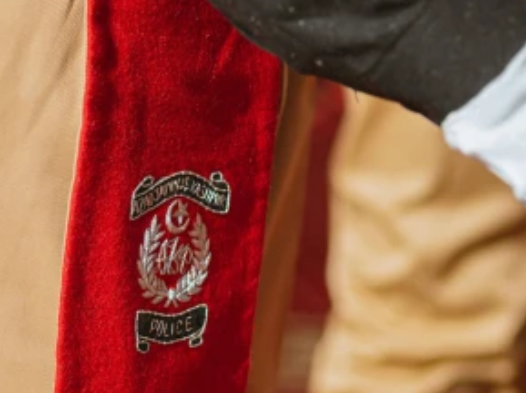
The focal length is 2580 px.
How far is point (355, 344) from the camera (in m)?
1.763
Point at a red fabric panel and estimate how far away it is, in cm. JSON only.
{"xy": [159, 135], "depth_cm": 121.2}
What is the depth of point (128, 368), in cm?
121.7
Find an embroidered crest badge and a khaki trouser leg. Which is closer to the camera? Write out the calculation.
Embroidered crest badge: at (175, 255), depth ≈ 122.8 cm
Khaki trouser leg: at (423, 228), depth ≈ 172.3 cm
Compare the depths: 122.8 < 172.3
Answer: embroidered crest badge
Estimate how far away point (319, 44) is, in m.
1.081
